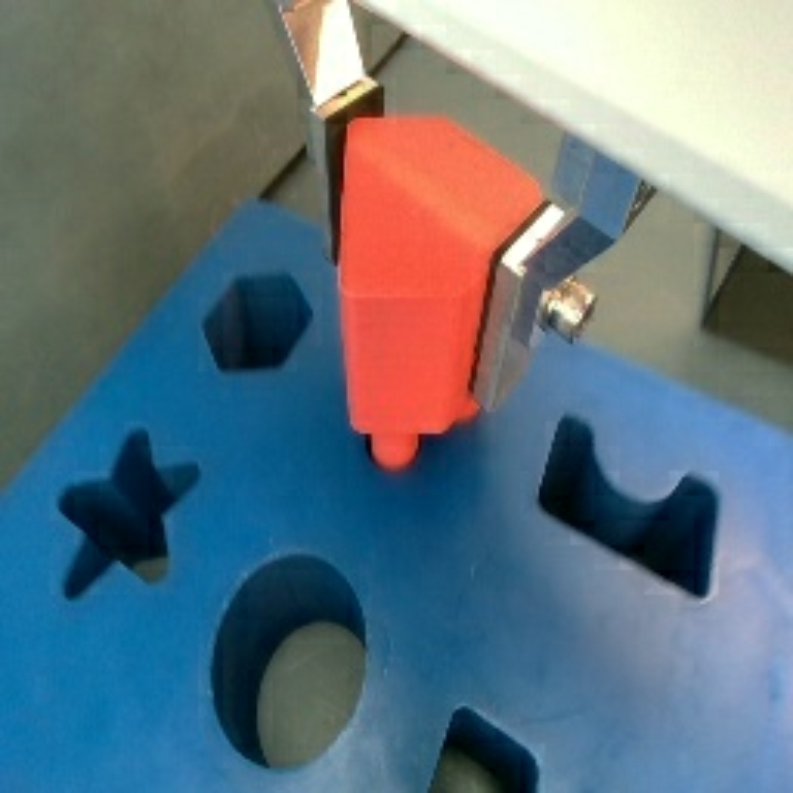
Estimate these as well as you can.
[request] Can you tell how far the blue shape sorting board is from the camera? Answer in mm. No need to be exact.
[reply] 140 mm
